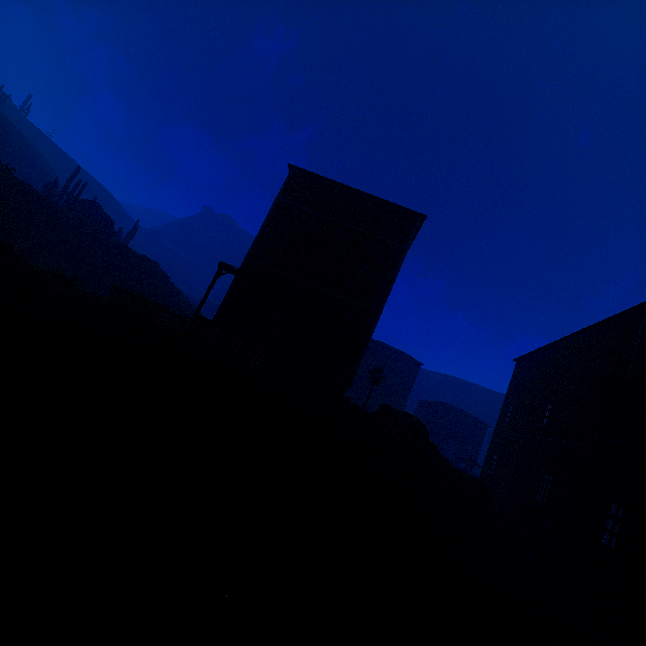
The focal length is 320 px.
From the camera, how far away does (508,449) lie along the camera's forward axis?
846 inches

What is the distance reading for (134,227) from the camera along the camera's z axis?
45.4 meters

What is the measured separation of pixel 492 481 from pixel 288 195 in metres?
23.0

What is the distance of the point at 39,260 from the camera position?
71.1ft

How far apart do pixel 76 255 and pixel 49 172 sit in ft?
135

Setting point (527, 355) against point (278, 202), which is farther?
point (527, 355)

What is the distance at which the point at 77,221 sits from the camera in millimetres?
28234

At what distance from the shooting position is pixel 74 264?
24750mm

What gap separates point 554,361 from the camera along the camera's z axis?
65.0ft

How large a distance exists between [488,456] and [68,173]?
97.6 metres

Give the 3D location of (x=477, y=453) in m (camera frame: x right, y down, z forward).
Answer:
(21.26, 17.93, 44.31)

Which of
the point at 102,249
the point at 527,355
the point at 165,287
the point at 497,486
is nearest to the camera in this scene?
the point at 497,486

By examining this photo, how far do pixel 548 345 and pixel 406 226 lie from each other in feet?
41.1

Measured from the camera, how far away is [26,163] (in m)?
47.3

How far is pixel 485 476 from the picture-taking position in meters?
23.7

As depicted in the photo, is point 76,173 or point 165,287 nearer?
point 165,287

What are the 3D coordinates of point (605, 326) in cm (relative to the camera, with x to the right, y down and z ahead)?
(1382, 17, 1583)

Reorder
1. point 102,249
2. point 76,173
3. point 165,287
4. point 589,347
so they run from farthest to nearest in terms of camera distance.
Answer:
point 76,173 → point 165,287 → point 102,249 → point 589,347

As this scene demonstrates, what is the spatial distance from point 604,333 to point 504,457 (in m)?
10.5

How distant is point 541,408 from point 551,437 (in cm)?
274

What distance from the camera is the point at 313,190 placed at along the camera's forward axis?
18.7 metres

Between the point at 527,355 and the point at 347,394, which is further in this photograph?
the point at 347,394

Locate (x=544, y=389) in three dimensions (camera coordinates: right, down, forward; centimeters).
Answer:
(1353, 404, 1972)
